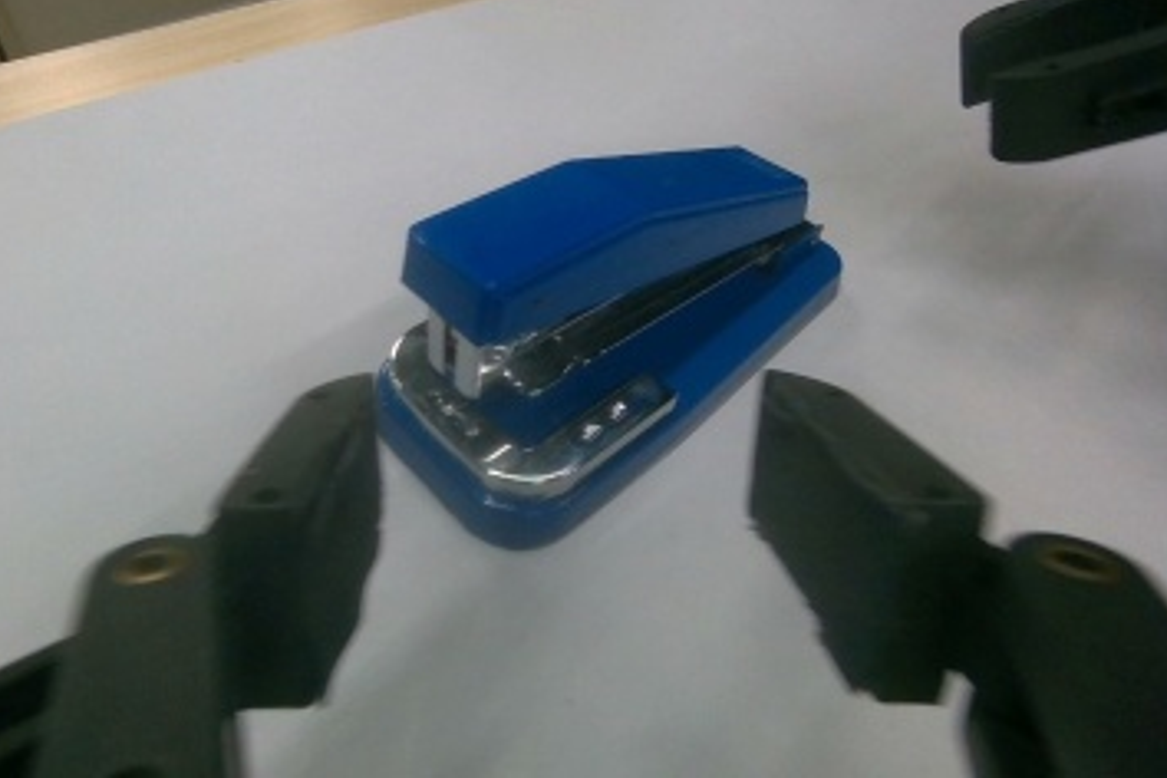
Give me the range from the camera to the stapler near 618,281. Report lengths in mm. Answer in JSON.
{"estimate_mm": 139}
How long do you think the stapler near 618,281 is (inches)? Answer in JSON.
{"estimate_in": 4.5}
